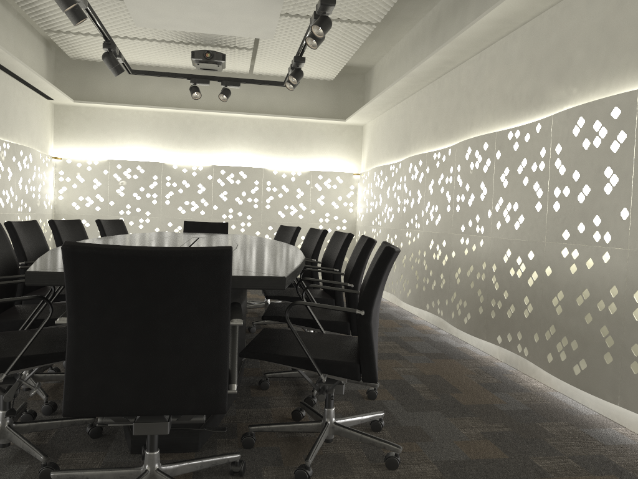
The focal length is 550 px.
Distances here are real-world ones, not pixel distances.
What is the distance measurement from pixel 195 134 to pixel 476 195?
4.09 metres

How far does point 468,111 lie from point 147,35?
3.15 meters

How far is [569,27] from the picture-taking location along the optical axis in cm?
283

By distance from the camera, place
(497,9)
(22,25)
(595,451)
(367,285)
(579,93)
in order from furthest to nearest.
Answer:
(22,25) > (497,9) > (579,93) > (595,451) > (367,285)

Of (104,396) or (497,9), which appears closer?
(104,396)

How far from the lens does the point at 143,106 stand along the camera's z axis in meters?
6.37

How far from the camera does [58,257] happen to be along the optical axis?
1.98 m

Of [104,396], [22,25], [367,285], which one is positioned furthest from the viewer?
[22,25]

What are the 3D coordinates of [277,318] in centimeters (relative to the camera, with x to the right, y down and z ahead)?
(-19, 36, 249)

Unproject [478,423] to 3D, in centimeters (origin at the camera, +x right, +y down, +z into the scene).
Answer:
(67, 77, 233)

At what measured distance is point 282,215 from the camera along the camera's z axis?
6.94 meters

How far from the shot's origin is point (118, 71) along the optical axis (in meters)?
4.32

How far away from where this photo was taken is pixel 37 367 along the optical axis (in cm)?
175

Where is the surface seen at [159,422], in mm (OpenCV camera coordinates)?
(-446, 510, 1541)

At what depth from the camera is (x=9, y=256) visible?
252 cm

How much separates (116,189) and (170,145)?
82 centimetres

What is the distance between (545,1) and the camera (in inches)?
115

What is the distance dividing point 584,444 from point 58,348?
77.0 inches

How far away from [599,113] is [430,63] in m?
1.91

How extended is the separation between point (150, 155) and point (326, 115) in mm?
2212

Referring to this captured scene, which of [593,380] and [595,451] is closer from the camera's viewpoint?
[595,451]

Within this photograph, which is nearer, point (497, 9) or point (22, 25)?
point (497, 9)

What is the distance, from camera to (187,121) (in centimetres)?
669
